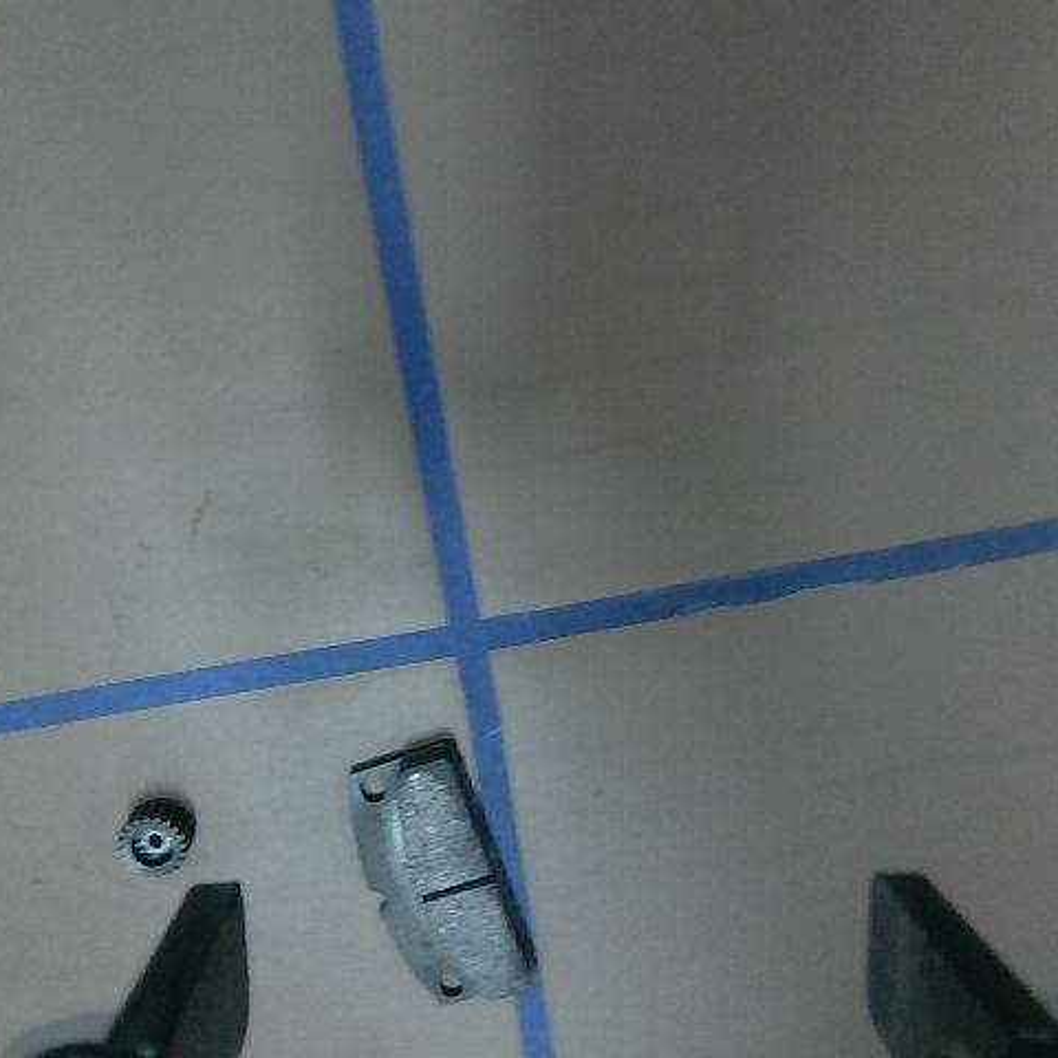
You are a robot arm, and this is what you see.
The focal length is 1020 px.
The gear @ (x=159, y=832) width? Measure in cm. Leave out the unit.
2.1
What's the distance to the gear @ (x=159, y=832) from the camera position? Measure in cm. Leave out the unit.
31.2
